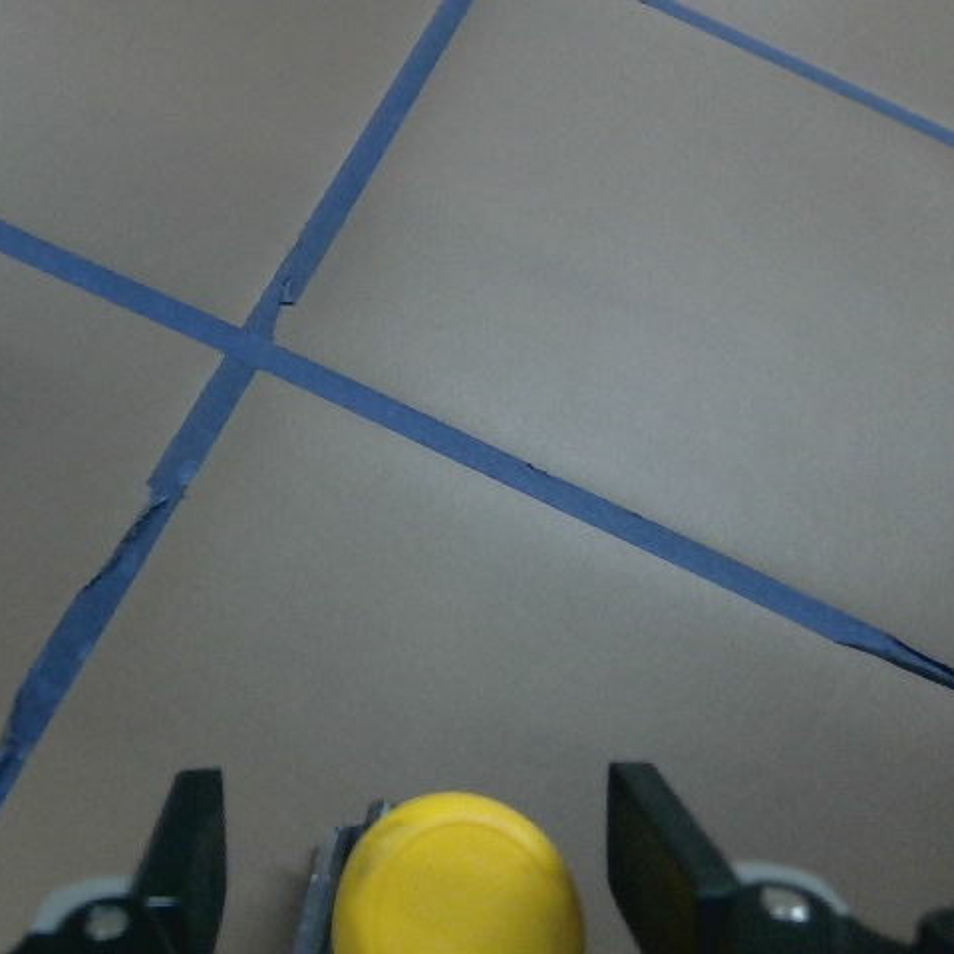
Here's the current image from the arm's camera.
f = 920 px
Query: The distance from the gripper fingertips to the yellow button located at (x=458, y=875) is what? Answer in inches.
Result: approx. 1.0 inches
